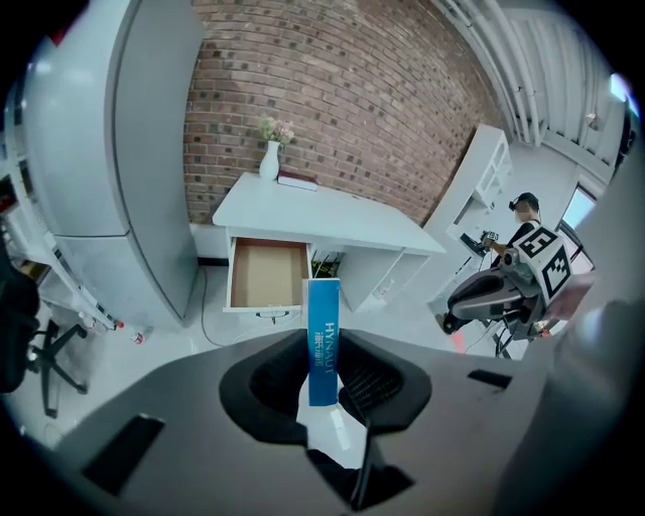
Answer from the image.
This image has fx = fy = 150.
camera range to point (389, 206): 1297 millimetres
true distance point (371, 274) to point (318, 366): 1016 millimetres
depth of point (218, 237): 1002 millimetres
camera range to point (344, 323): 1145 millimetres
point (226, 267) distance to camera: 1169 millimetres
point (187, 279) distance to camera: 844 millimetres
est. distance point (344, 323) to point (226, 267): 1081 millimetres
